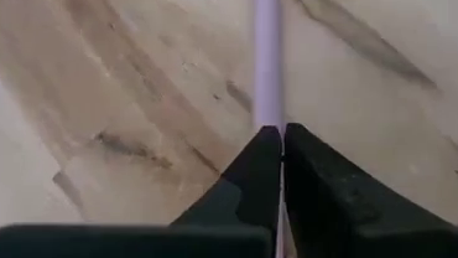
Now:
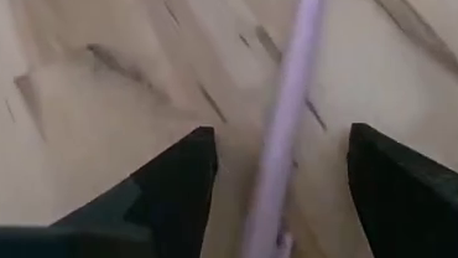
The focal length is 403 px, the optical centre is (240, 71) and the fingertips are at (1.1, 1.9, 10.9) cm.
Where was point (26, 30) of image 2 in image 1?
[47, 135]
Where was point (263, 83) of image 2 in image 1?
[241, 131]
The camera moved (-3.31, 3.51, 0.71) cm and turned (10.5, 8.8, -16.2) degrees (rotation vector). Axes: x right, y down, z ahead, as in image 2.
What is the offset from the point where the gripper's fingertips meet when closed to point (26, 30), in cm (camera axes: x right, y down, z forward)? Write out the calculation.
Match in image 1: (47, 135)
Lens distortion: small
Without the rotation = (47, 135) rotated by (-10.5, -8.8, 16.2) degrees = (-68, 148)
Disparity in y = 148 − 30 = 118 px
Pixels from centre = 148 − 71 = 77 px
Depth = (focal length × move down − pixels from centre × move ahead) / disparity = (403 × 3.51 − 77 × 0.71) / 118 = (1414.53 − 54.67) / 118 = 1359.86 / 118 = 11.5 cm
Right of the camera = (x − centre x) × depth / focal length = (26 − 240) × 11.5 / 403 = -6.1 cm
Down from the camera = (y − centre y) × depth / focal length = (30 − 71) × 11.5 / 403 = -1.2 cm
From the fingertips = (right, down, depth) − fingertips = (-6.1, -1.2, 11.5) − (1.1, 1.9, 10.9) = (-7.2, -3.1, 0.6) cm
If I closed now, would that point be between the fingertips? no
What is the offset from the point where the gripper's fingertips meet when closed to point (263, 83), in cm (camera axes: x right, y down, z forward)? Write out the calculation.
Match in image 1: (241, 131)
Lens distortion: small
Without the rotation = (241, 131) rotated by (-10.5, -8.8, 16.2) degrees = (149, 199)
Disparity in y = 199 − 83 = 116 px
Pixels from centre = 199 − 71 = 128 px
Depth = (focal length × move down − pixels from centre × move ahead) / disparity = (403 × 3.51 − 128 × 0.71) / 116 = (1414.53 − 90.88) / 116 = 1323.65 / 116 = 11.4 cm
Right of the camera = (x − centre x) × depth / focal length = (263 − 240) × 11.4 / 403 = 0.7 cm
Down from the camera = (y − centre y) × depth / focal length = (83 − 71) × 11.4 / 403 = 0.3 cm
From the fingertips = (right, down, depth) − fingertips = (0.7, 0.3, 11.4) − (1.1, 1.9, 10.9) = (-0.4, -1.6, 0.5) cm
If I closed now, would that point be between the fingertips? maybe
